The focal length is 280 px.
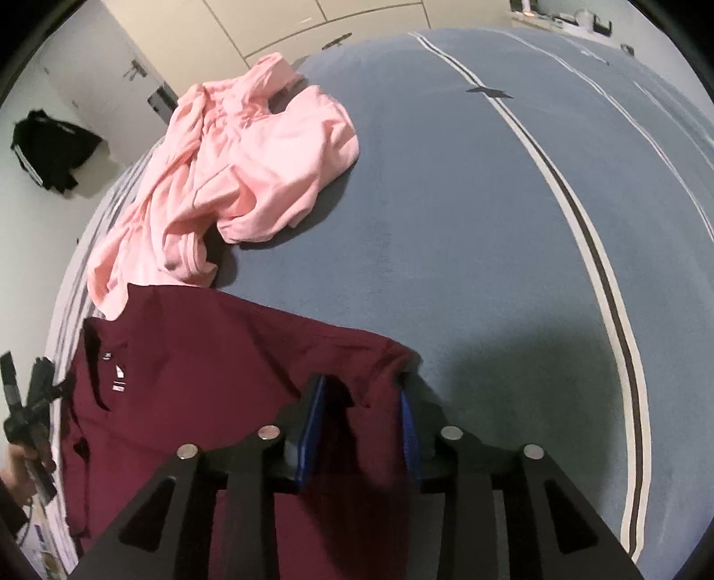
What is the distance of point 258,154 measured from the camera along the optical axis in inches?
7.07

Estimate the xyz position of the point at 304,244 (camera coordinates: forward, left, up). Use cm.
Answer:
(15.1, 3.1, 3.7)

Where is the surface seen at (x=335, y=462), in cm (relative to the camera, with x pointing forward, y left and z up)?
(9.8, 0.9, -6.1)

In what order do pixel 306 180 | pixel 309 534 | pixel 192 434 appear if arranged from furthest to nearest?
pixel 306 180
pixel 192 434
pixel 309 534

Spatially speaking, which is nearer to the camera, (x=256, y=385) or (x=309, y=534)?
(x=309, y=534)

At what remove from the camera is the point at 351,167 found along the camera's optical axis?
168mm

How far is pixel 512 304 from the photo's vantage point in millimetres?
103

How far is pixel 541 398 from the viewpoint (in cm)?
8.6

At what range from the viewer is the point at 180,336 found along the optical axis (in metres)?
0.14

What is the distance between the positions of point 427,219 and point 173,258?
14.9 cm

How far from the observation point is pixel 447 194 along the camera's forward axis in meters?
0.14

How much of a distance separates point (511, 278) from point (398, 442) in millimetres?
83

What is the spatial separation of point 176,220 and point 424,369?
0.16 meters

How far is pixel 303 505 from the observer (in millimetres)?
91

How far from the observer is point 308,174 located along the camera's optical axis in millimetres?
148

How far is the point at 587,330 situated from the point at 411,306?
0.08 m

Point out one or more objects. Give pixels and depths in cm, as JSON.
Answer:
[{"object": "blue blanket", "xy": [469, 222], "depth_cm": 12.4}]

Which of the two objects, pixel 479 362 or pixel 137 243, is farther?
pixel 137 243
